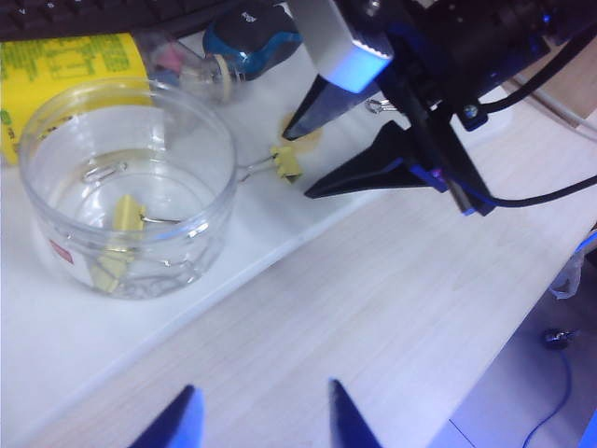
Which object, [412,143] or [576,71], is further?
[576,71]

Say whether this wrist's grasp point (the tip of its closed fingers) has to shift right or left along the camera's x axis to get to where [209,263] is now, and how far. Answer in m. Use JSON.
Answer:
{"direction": "left", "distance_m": 0.048}

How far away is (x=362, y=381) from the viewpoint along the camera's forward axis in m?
0.30

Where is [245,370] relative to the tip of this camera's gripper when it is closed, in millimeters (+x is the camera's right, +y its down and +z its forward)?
(-31, 59, 188)

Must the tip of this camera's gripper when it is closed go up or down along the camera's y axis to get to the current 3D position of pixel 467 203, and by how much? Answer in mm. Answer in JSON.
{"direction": "up", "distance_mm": 49}

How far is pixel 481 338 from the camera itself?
13.40 inches

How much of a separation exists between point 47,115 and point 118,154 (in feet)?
0.20

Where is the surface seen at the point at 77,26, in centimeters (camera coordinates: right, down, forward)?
(-15.9, -13.8, 29.6)

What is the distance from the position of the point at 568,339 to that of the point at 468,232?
1.27m

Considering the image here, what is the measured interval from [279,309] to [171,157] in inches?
5.16

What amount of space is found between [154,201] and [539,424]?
136.0cm

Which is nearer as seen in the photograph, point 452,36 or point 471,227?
point 452,36

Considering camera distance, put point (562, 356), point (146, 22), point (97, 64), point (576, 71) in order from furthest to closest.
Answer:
point (562, 356)
point (576, 71)
point (146, 22)
point (97, 64)

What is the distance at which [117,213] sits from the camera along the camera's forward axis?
243mm

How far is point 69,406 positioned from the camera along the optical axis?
0.20 meters

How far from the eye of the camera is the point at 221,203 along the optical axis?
0.682 ft

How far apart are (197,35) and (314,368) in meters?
0.28

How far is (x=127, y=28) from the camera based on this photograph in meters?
0.31

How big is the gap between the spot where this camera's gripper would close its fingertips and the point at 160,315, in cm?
15.3

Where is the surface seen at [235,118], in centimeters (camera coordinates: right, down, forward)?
(-5.3, -8.1, 31.9)

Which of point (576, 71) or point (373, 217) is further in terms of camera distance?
point (576, 71)

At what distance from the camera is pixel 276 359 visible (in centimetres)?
29.1

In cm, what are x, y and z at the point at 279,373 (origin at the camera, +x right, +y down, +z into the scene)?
(-1.8, 10.0, 28.6)

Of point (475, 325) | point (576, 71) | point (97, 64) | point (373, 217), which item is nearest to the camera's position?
point (97, 64)

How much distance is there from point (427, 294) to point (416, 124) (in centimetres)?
17.4

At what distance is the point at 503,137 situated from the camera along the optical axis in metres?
0.49

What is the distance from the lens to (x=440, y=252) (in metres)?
0.38
